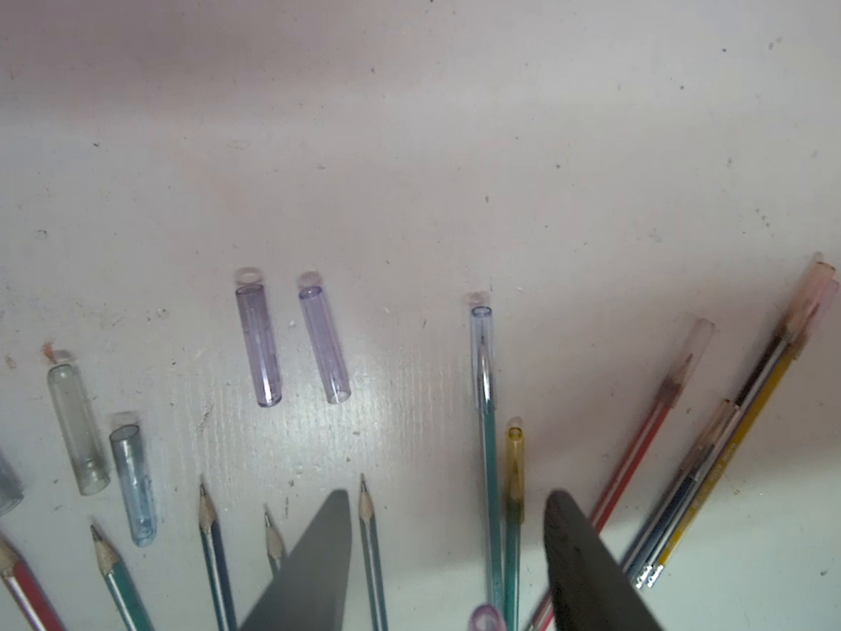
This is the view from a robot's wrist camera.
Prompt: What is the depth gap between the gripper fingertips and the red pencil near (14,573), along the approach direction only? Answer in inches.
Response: 2.0

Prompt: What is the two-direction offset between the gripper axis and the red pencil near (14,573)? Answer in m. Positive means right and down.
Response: -0.168, 0.100

